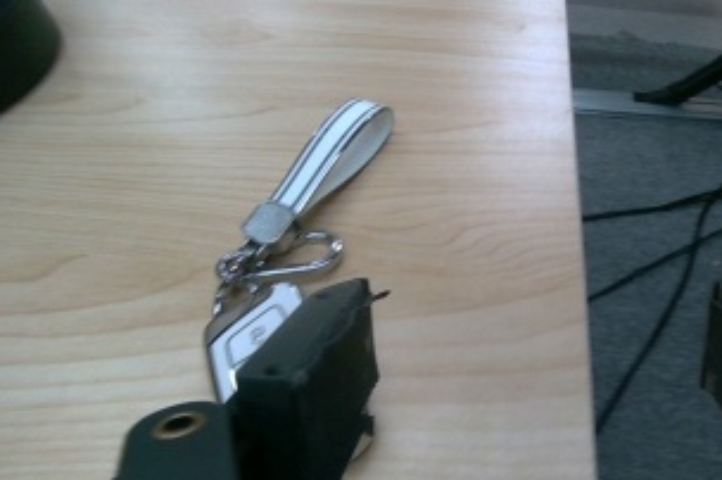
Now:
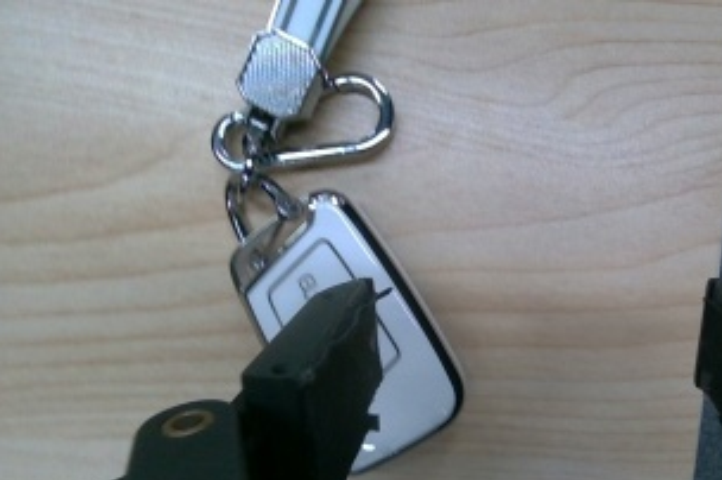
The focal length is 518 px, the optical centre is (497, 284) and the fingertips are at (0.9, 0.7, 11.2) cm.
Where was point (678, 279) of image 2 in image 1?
[553, 349]
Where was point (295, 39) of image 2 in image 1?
[283, 205]
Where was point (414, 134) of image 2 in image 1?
[355, 264]
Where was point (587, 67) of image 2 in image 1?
[473, 225]
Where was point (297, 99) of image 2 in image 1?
[278, 233]
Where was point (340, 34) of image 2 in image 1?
[312, 206]
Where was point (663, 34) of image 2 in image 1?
[523, 207]
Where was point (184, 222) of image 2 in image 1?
[182, 319]
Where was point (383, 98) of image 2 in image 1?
[337, 241]
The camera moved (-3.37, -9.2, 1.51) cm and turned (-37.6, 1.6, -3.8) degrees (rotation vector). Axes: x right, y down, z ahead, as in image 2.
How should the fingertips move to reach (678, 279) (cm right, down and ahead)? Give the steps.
Match in image 1: (553, 349)
Lens distortion: small
Corrected for the turn = (553, 349) rotated by (37.6, -1.6, 3.8) degrees = (553, -16)
Parallax in y = -16 - 279 = -295 px
Pixels from centre = -16 - 284 = -300 px
Depth = (focal length * move down - pixels from centre * move ahead) / parallax = (518 * (-9.2) - (-300) * 1.51) / (-295) = (-4765.6 - (-453)) / (-295) = -4312.6 / (-295) = 14.6 cm
Right of the camera = (x - centre x) * depth / focal length = (678 - 497) * 14.6 / 518 = 5.1 cm
Down from the camera = (y - centre y) * depth / focal length = (279 - 284) * 14.6 / 518 = -0.1 cm
Offset = (right, down, depth) - fingertips = (5.1, -0.1, 14.6) - (0.9, 0.7, 11.2) = (4.2, -0.8, 3.4) cm
Between the fingers? no
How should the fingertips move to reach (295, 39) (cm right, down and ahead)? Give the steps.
Match in image 1: (283, 205)
Lens distortion: small
Corrected for the turn = (283, 205) rotated by (37.6, -1.6, 3.8) degrees = (187, -290)
Parallax in y = -290 - 39 = -329 px
Pixels from centre = -290 - 284 = -574 px
Depth = (focal length * move down - pixels from centre * move ahead) / parallax = (518 * (-9.2) - (-574) * 1.51) / (-329) = (-4765.6 - (-866.74)) / (-329) = -3898.86 / (-329) = 11.9 cm
Right of the camera = (x - centre x) * depth / focal length = (295 - 497) * 11.9 / 518 = -4.6 cm
Down from the camera = (y - centre y) * depth / focal length = (39 - 284) * 11.9 / 518 = -5.6 cm
Offset = (right, down, depth) - fingertips = (-4.6, -5.6, 11.9) - (0.9, 0.7, 11.2) = (-5.5, -6.3, 0.7) cm
Between the fingers? no
